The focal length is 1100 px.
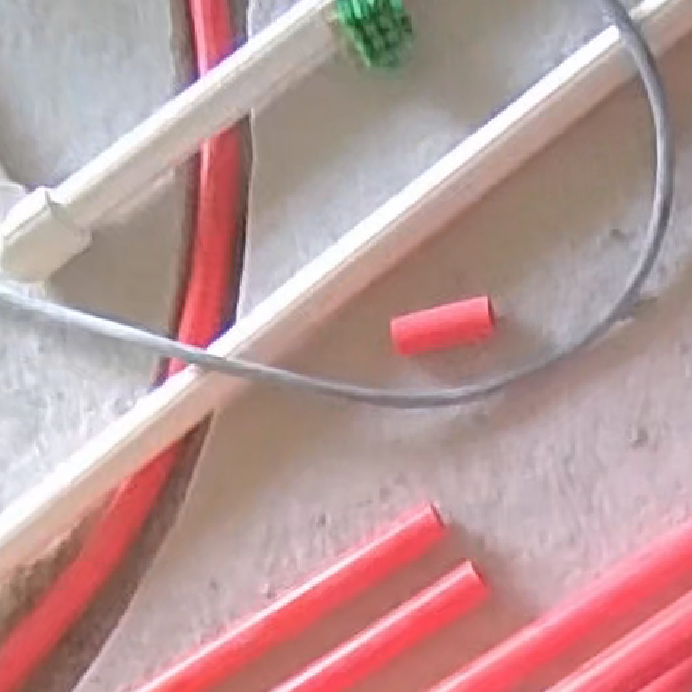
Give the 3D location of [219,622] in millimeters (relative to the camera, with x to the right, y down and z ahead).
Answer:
(-67, 147, 592)

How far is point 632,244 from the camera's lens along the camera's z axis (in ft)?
1.840

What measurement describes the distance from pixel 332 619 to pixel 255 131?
0.881 ft

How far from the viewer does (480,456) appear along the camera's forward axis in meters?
0.565

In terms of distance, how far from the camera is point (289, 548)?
0.590 m

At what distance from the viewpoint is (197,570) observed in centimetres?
60.6

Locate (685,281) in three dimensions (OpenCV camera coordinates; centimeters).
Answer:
(17.0, -3.3, 54.7)

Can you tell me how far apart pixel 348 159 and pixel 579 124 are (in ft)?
0.415

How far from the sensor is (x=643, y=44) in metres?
0.555

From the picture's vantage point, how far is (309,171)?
24.90 inches

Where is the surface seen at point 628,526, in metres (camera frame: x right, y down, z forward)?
(0.140, 0.089, 0.533)

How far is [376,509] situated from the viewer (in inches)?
22.74

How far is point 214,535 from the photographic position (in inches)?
23.83

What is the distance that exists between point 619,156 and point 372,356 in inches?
6.35

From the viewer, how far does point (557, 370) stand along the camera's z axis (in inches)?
22.13
